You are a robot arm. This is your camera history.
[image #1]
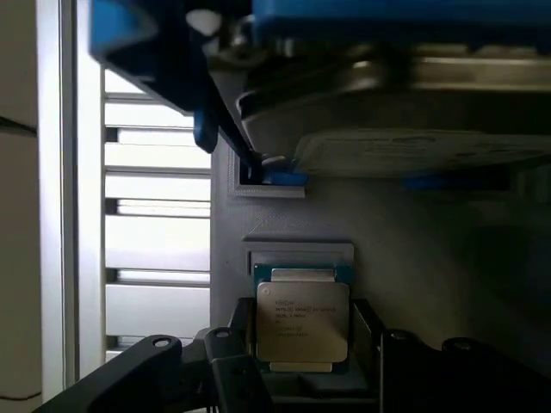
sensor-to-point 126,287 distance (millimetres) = 190
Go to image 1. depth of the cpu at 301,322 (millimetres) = 139
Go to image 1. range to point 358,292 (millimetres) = 182
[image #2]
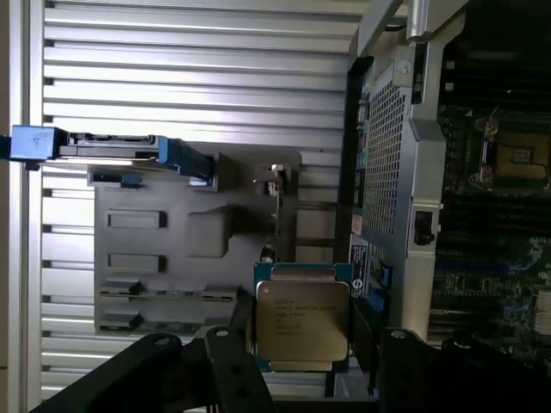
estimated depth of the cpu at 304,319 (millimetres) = 137
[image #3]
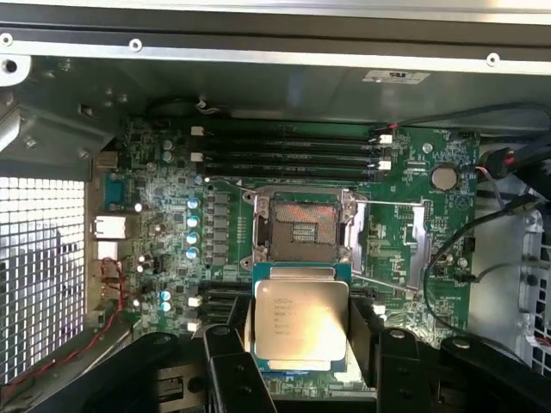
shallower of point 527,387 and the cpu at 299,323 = point 527,387
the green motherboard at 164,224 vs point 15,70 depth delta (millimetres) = 153
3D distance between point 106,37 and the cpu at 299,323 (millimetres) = 137
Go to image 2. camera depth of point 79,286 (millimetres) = 368
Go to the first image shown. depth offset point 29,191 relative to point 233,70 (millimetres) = 959
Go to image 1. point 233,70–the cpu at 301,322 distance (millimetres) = 119
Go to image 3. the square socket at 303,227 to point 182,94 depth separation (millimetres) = 54
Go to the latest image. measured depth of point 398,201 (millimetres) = 284
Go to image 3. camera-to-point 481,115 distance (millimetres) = 237
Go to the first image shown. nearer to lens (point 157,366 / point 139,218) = point 157,366
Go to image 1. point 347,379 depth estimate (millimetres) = 179
